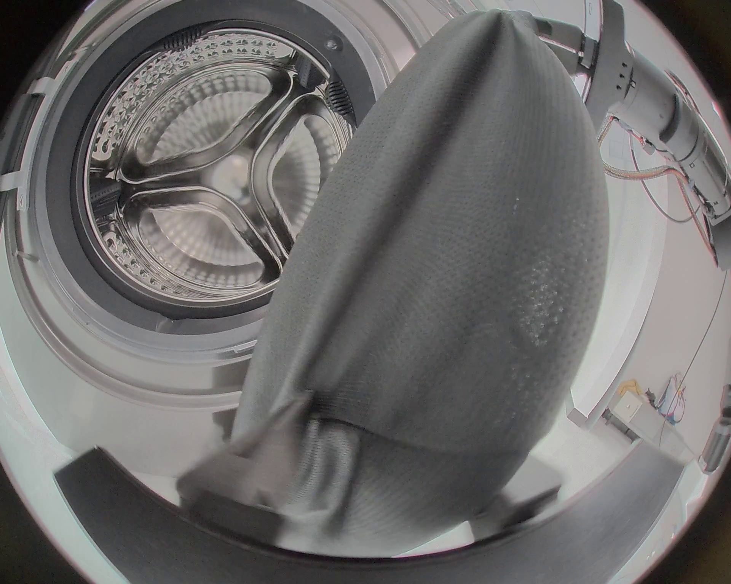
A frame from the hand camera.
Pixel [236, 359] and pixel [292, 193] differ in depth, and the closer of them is pixel [236, 359].
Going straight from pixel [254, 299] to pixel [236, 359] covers 6.8 centimeters.
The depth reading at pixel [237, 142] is 26.9 centimeters.
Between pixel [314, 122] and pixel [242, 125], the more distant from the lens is pixel [314, 122].
